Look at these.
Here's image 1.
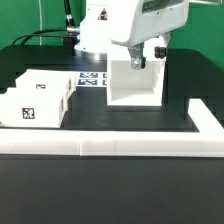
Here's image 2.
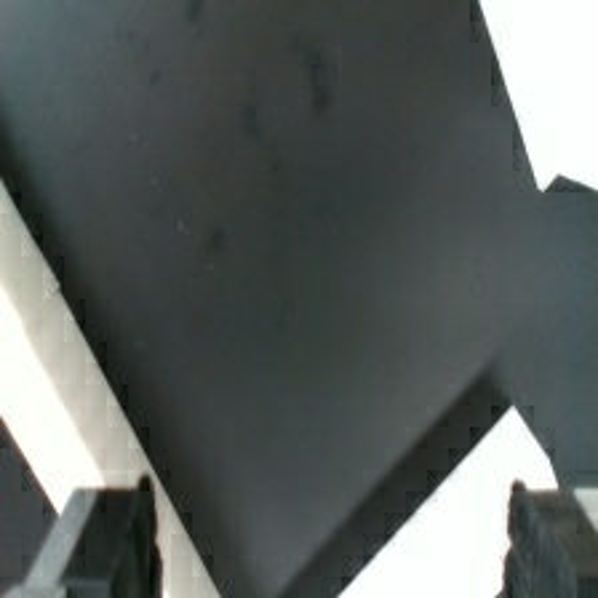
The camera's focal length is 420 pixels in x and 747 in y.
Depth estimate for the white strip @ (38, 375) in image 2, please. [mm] 164 millimeters
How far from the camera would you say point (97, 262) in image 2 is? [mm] 186 millimeters
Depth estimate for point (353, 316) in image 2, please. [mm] 196 millimeters
